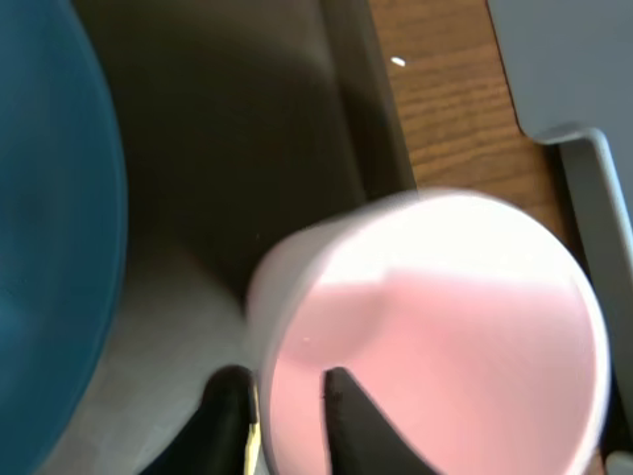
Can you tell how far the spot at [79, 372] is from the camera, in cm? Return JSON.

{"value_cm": 10.0}

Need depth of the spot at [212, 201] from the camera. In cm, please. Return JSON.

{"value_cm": 15.7}

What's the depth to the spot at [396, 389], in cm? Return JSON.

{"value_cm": 11.8}

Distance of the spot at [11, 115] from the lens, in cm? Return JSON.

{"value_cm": 12.5}

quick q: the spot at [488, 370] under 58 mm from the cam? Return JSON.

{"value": false}

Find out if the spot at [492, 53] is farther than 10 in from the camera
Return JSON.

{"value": false}

